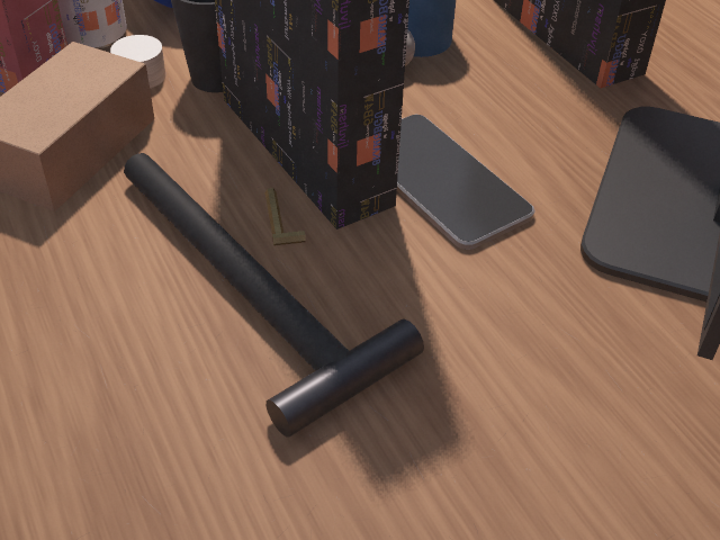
**Question:** Let me know the depth of the phone at (455, 187). Reply in plain English.
**Answer:** In this image, the depth of the phone at (455, 187) is roughly 75.7 cm.

**Question:** Work out how far the hammer at (280, 311) is from the camera's viewpoint. Reply in plain English.
**Answer:** The image puts the hammer at (280, 311) at a depth of 63.6 cm.

**Question:** What's the depth of the point at (60, 100) in this frame? Reply in plain English.
**Answer:** The z-distance from the camera to the point at (60, 100) is 74.4 cm.

**Question:** Which of the point at (118, 0) and the point at (614, 341) is at the greater distance from the camera? Reply in plain English.
**Answer:** Measured from the camera, the farther of the point at (118, 0) and the point at (614, 341) is the point at (118, 0).

